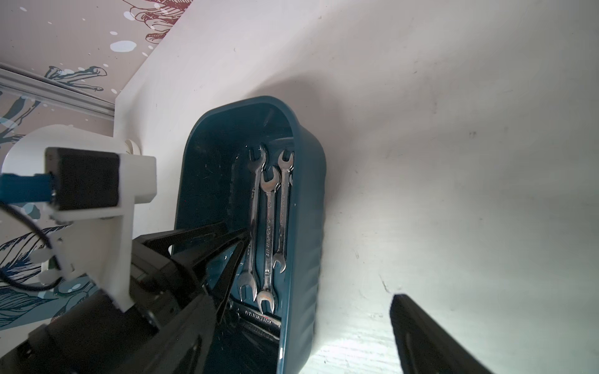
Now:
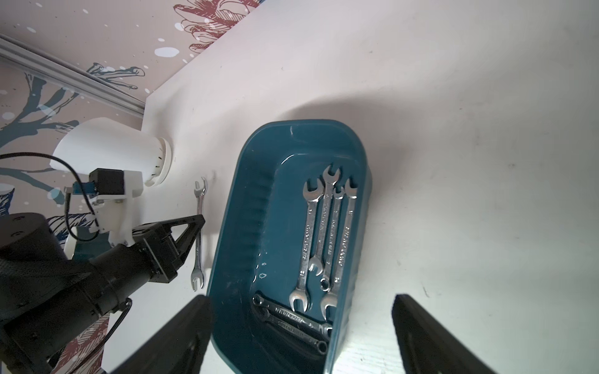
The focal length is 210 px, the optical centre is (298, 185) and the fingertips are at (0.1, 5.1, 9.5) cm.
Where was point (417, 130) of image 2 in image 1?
[370, 104]
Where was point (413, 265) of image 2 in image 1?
[372, 257]
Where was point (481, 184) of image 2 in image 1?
[438, 159]
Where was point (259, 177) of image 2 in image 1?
[214, 173]
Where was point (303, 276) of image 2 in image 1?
[268, 275]
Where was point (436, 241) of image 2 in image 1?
[393, 228]
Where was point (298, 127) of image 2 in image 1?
[239, 113]
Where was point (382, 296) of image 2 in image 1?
[342, 293]
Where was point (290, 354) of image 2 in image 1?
[260, 359]
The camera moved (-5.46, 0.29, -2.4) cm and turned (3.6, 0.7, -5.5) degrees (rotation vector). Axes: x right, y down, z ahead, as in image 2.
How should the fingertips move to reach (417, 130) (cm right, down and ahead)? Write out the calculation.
In image 1: (370, 104)
Lens distortion: small
Without the rotation = (370, 104) rotated by (-3.6, -0.7, 5.5) degrees = (372, 126)
Disparity in x = 372 - 417 = -45 px
Pixels from centre = 372 - 298 = 74 px
Depth = (focal length · move right - pixels from centre · move ahead) / disparity = (210 · (-5.46) - 74 · (-2.4)) / (-45) = (-1146.6 - (-177.6)) / (-45) = -969 / (-45) = 21.5 cm
Right of the camera ≈ 12.1 cm
Down from the camera ≈ -5.3 cm
From the fingertips = (right, down, depth) - fingertips = (12.1, -5.3, 21.5) - (0.1, 5.1, 9.5) = (12.0, -10.4, 12.0) cm
Between the fingers? no
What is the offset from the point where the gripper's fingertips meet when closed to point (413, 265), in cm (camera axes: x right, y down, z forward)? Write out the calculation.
In image 1: (372, 257)
Lens distortion: small
Without the rotation = (372, 257) rotated by (-3.6, -0.7, 5.5) degrees = (363, 279)
Disparity in x = 363 - 413 = -50 px
Pixels from centre = 363 - 298 = 65 px
Depth = (focal length · move right - pixels from centre · move ahead) / disparity = (210 · (-5.46) - 65 · (-2.4)) / (-50) = (-1146.6 - (-156)) / (-50) = -990.6 / (-50) = 19.8 cm
Right of the camera ≈ 10.8 cm
Down from the camera ≈ 7.1 cm
From the fingertips = (right, down, depth) - fingertips = (10.8, 7.1, 19.8) - (0.1, 5.1, 9.5) = (10.7, 2.0, 10.3) cm
Between the fingers? no
